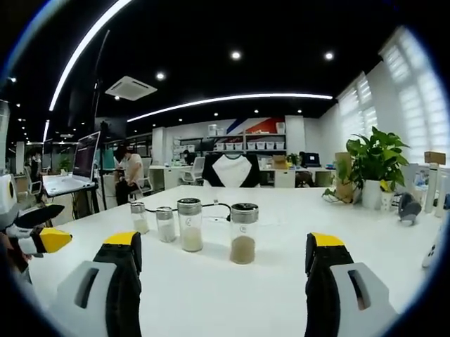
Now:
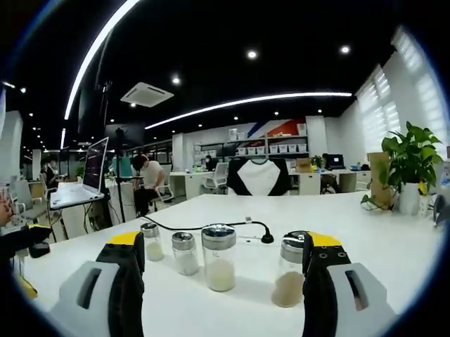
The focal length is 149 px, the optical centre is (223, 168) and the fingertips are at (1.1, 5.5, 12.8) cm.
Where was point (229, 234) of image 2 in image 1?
[197, 202]
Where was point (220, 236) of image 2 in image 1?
[190, 203]
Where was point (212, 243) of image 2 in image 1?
[184, 209]
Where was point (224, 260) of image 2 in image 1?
[194, 227]
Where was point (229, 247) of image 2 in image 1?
[197, 213]
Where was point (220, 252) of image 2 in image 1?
[191, 219]
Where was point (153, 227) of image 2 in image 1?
[139, 205]
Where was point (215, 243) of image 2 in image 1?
[186, 209]
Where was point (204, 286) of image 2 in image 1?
[179, 248]
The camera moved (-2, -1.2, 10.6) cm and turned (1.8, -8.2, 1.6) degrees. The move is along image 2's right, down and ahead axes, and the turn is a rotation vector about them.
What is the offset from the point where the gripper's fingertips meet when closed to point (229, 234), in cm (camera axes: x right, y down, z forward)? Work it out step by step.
Same point in image 1: (197, 202)
Lens distortion: too large to triangulate
Depth by eye ≈ 19.6 cm
Right of the camera ≈ 0.8 cm
Down from the camera ≈ 9.5 cm
From the fingertips = (right, down, depth) − fingertips = (0.8, 9.5, 19.6) − (1.1, 5.5, 12.8) = (-0.3, 4.0, 6.8) cm
If I closed now, would that point be between the fingertips? no
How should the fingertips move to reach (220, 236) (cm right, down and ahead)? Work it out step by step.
Same point in image 1: (190, 203)
Lens distortion: too large to triangulate
Depth by eye ≈ 19.1 cm
Right of the camera ≈ -0.5 cm
Down from the camera ≈ 9.6 cm
From the fingertips = (right, down, depth) − fingertips = (-0.5, 9.6, 19.1) − (1.1, 5.5, 12.8) = (-1.6, 4.1, 6.3) cm
If I closed now, would that point be between the fingertips? no
